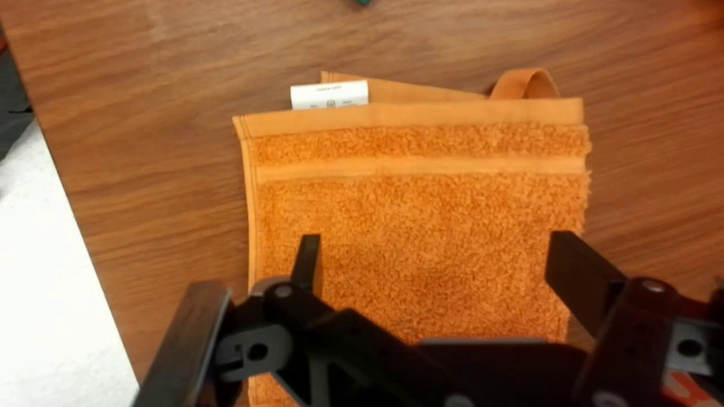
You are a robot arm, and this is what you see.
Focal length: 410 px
The spot at [324, 134] is how far from the camera? Measure in centimeters.
=> 21.3 cm, roughly.
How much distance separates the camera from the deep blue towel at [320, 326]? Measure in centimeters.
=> I don't see any deep blue towel in this image.
What's the z-distance of the spot at [507, 176] from the camera? Measure in centimeters.
=> Looks like 21.9 cm.
Give the pixel coordinates of the towel.
=> [419, 209]
